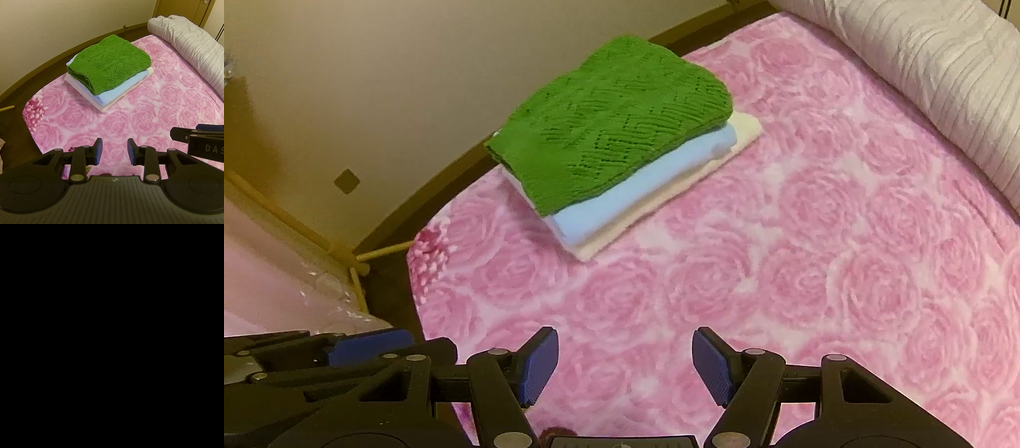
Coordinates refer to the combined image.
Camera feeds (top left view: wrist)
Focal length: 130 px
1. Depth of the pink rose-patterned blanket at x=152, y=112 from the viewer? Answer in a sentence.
The z-distance from the camera to the pink rose-patterned blanket at x=152, y=112 is 49.8 centimeters.
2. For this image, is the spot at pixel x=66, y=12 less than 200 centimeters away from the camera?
Yep.
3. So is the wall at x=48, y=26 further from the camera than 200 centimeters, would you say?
Nope.
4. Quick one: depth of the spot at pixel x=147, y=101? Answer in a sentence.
Relative to the camera, the spot at pixel x=147, y=101 sits at a depth of 51.8 centimeters.
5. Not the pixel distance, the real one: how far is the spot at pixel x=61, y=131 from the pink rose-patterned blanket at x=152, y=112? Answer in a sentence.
In the real scene, the spot at pixel x=61, y=131 and the pink rose-patterned blanket at x=152, y=112 are separated by 35.1 centimeters, point to point.
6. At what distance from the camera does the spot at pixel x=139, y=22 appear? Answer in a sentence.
From the lens, the spot at pixel x=139, y=22 is about 179.0 centimeters away.
